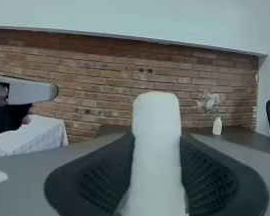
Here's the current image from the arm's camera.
The nearer to the camera, of the surface at <263, 108> and the surface at <256, 48>, is the surface at <256, 48>.
Of the white cylinder at <155, 152> and the surface at <168, 66>, the more distant from the viewpoint is the surface at <168, 66>.
Relative to the camera, the surface at <200, 98> sits at a depth of 1.100 metres.
Of the two, the surface at <98, 127> and the surface at <211, 35>, the farther is the surface at <98, 127>.
Along the camera's viewing axis, the surface at <251, 37> is 0.869 metres out.
